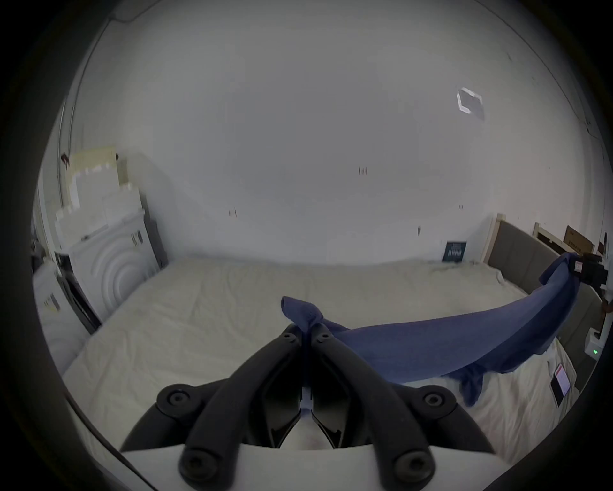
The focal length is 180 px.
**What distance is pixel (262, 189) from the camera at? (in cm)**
Around 62.0 centimetres.

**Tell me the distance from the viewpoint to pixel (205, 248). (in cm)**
Around 77.7 centimetres.

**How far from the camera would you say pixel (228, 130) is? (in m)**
Around 0.529 metres.

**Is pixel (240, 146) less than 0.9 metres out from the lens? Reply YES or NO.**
YES.

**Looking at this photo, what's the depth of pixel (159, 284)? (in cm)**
Around 56.0 centimetres.

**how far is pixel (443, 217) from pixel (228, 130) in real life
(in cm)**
Around 89.5 centimetres.

